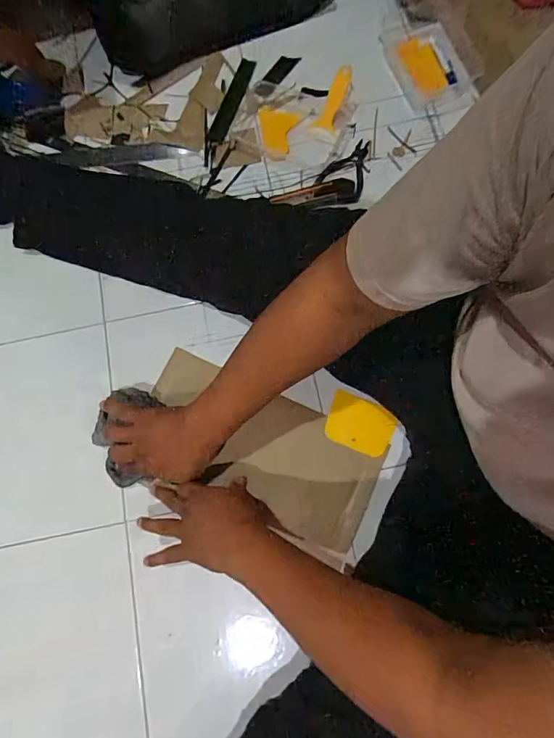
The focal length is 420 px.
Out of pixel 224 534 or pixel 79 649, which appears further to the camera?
pixel 79 649

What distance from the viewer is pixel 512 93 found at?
248 mm

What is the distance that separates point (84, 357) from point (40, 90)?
52.1cm

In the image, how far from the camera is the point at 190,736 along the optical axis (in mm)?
511

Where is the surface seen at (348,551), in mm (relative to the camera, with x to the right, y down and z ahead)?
(94, 239, 555)

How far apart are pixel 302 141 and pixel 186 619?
73.3 cm

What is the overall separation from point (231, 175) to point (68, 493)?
0.577 m

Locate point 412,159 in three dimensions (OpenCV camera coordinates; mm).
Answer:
(218, -337, 679)

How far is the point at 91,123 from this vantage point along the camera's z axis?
2.354 feet

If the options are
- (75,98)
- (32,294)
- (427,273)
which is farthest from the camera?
(75,98)

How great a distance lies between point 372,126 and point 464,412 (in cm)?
52.6

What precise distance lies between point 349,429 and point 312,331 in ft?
0.739

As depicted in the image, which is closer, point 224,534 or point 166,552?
point 224,534

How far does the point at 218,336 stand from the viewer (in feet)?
2.083

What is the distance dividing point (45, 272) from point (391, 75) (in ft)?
2.145

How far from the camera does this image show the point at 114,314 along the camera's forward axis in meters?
0.649

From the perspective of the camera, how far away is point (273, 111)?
70.7 centimetres

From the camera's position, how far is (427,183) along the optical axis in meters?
0.303

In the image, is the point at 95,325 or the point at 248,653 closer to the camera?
the point at 248,653

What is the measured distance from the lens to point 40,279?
0.664 metres

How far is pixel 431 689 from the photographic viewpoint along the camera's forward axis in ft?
0.952

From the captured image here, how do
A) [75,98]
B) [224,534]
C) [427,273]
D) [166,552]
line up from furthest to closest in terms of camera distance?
[75,98]
[166,552]
[224,534]
[427,273]

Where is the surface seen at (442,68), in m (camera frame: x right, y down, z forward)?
(0.275, -0.500, 0.702)
